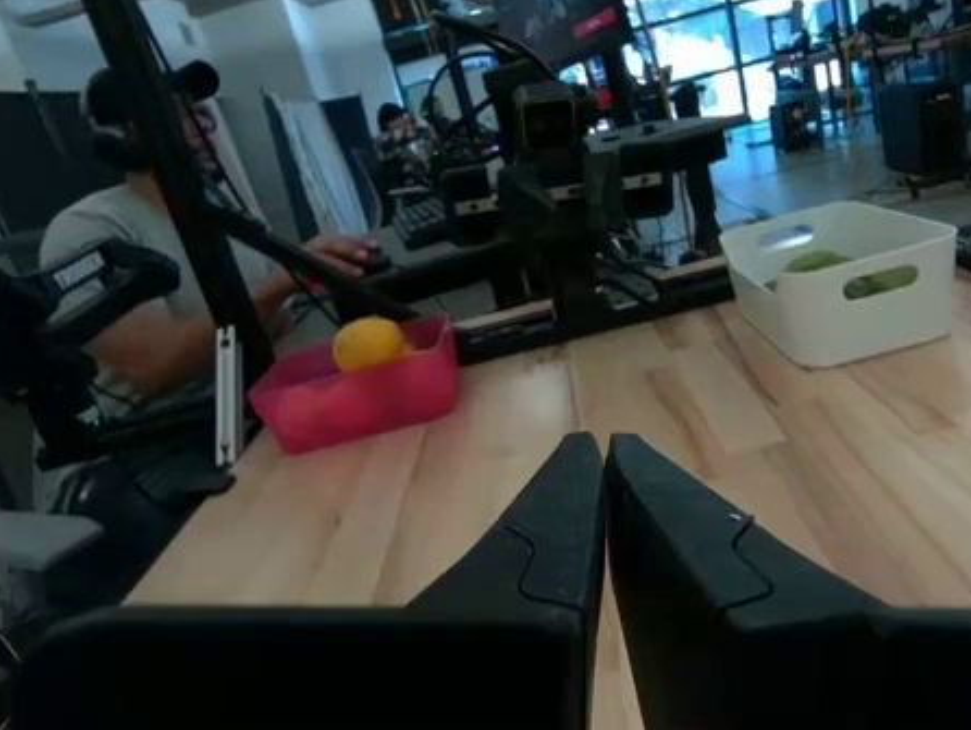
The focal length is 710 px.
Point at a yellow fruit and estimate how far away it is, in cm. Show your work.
Location: (371, 345)
Opposite edges: (334, 350), (402, 333)
Span in pixels = sqrt((402 - 334)^2 + (350 - 333)^2) = 70 px
True span ≈ 6.3 cm
Depth = focal length * true span / span in pixels = 710 * 6.3 / 70 = 63.9 cm
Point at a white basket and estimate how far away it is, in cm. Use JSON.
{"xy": [826, 327], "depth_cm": 53.4}
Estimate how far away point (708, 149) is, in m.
1.15
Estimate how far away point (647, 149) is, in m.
0.58
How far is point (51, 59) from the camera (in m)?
4.16
